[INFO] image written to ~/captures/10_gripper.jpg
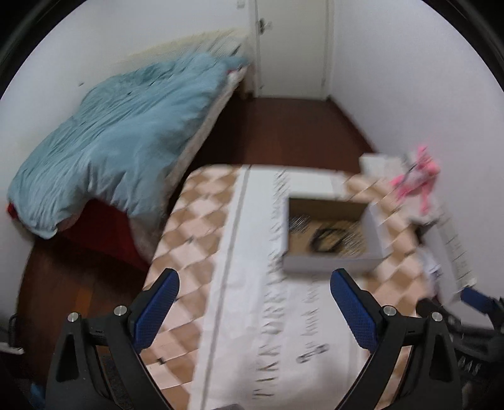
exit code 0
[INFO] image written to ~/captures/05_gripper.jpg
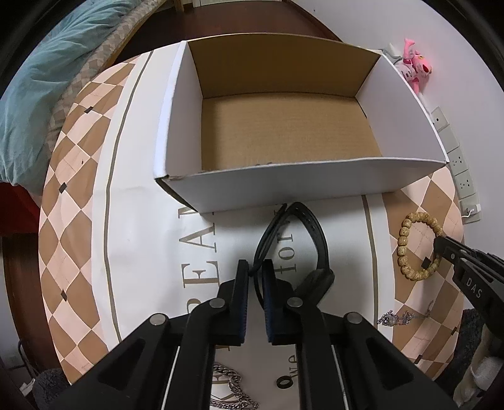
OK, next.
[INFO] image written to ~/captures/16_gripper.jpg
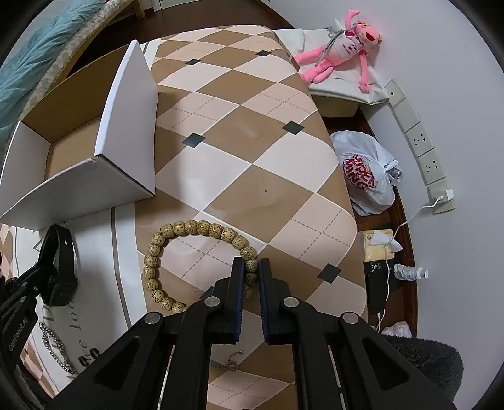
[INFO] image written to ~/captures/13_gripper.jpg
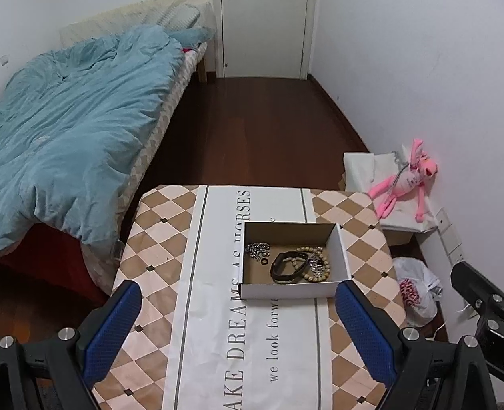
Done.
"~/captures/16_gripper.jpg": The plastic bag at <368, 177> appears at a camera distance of forty-three centimetres.
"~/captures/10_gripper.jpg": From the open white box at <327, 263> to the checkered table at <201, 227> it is twenty-five centimetres.
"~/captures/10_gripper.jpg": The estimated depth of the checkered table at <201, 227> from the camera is thirty-nine centimetres.
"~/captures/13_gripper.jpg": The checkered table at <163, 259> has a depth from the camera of forty-five centimetres.
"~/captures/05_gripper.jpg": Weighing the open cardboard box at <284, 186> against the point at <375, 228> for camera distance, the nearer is the open cardboard box at <284, 186>.
